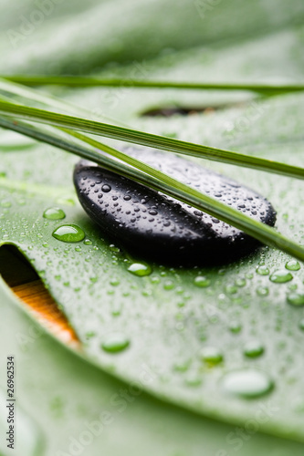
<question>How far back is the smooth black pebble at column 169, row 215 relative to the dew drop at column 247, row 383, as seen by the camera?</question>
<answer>~0.027 meters</answer>
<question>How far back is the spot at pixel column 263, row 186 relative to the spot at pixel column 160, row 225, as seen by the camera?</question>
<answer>~0.041 meters</answer>
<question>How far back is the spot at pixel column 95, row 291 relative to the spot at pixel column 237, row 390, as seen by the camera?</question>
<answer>~0.021 meters</answer>
